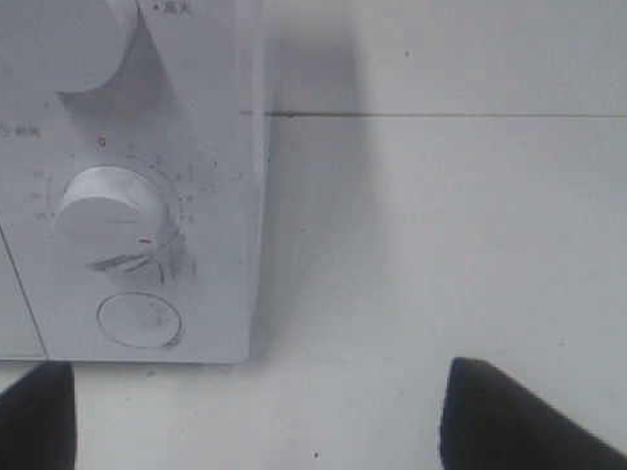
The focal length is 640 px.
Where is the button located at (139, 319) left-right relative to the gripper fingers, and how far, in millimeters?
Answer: 49 to the left
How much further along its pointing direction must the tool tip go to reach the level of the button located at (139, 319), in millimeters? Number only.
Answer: 146
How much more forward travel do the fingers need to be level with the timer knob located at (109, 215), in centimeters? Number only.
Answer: 10.6
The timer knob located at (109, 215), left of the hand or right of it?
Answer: left
